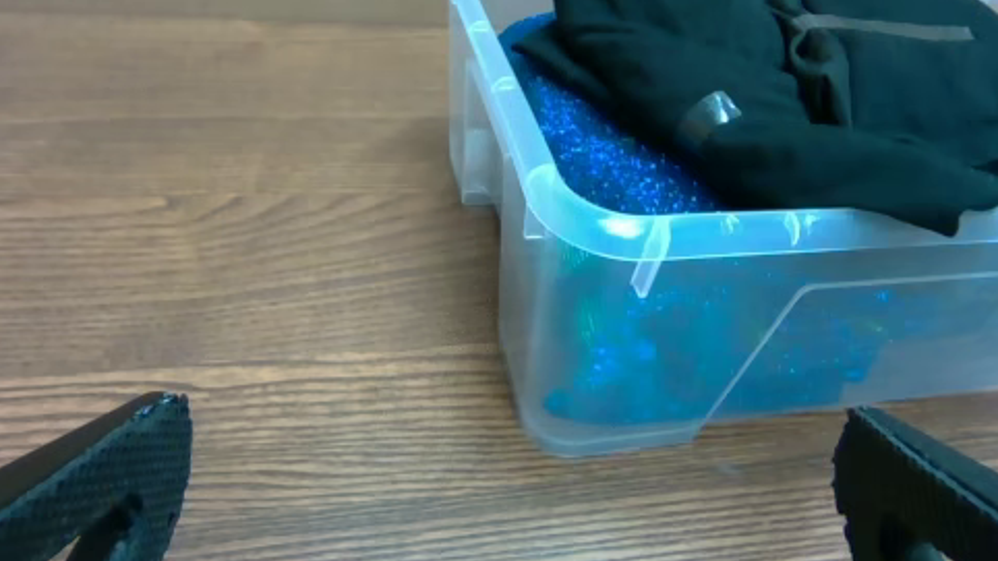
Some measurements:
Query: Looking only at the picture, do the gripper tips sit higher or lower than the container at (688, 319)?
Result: Lower.
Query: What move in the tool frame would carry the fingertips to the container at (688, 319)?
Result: 0.058 metres right; 0.059 metres down; 0.107 metres forward.
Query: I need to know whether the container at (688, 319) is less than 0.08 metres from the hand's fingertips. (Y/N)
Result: N.
